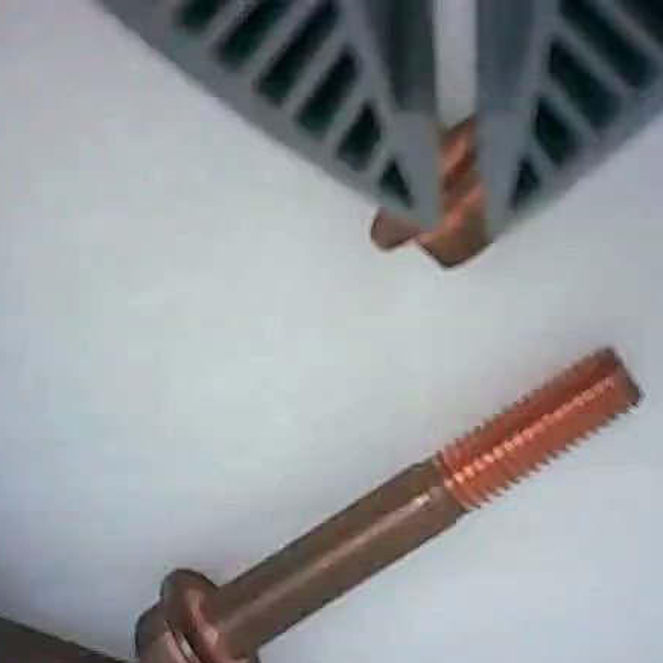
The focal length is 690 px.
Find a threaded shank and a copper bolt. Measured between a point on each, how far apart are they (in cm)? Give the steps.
Threaded shank: pixel (592, 391), depth ≈ 5.4 cm
Copper bolt: pixel (199, 637), depth ≈ 5.4 cm
Offset in the image plane ≈ 3.6 cm
Depth offset = 5.4 - 5.4 = 0.0 cm
Distance = √(offset in the image plane² + depth offset²) = √(3.6² + 0.0²) = 3.6 cm
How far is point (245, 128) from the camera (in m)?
0.048
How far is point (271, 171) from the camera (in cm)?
4.9
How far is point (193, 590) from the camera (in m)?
0.056
